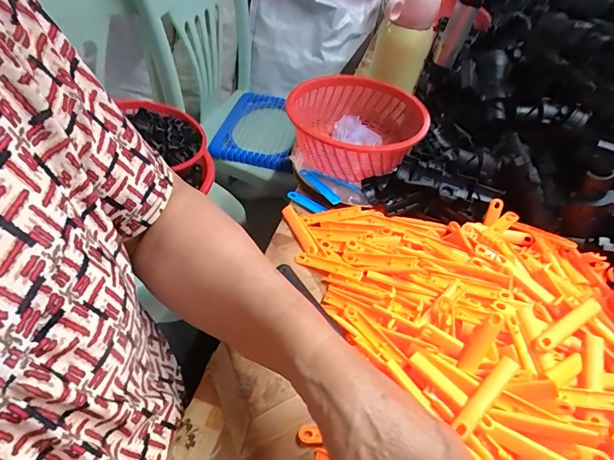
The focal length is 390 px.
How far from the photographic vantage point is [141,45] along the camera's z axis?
2.648ft

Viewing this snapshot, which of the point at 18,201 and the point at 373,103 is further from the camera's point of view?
the point at 373,103

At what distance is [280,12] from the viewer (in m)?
1.100

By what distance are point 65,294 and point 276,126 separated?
1.068 meters

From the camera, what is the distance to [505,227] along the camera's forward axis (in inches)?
17.54

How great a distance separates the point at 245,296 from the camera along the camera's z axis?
0.886 feet

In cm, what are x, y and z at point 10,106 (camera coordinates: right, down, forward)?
(-13.9, -5.8, 18.4)

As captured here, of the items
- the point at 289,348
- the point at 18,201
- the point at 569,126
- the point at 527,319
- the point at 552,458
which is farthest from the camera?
the point at 569,126

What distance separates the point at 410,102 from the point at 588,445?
421mm

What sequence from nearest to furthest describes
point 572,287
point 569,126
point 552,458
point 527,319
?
point 552,458
point 527,319
point 572,287
point 569,126

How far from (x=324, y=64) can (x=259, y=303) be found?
1.015 m

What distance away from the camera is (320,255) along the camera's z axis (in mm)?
434

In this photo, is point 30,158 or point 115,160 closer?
point 30,158

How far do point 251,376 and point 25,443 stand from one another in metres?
0.181

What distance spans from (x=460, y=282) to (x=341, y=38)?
3.014 feet

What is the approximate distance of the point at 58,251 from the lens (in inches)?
7.77

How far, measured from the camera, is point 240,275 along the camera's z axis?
280 millimetres

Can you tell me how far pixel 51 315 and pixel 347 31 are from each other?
109.7cm

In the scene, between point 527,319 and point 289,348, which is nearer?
point 289,348

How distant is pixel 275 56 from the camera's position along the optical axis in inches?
46.37

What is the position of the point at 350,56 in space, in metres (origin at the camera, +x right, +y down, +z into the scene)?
(0.123, -0.491, 1.109)

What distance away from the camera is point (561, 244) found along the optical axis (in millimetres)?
428

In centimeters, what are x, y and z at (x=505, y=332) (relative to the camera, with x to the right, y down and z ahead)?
(17.6, 9.1, 34.9)
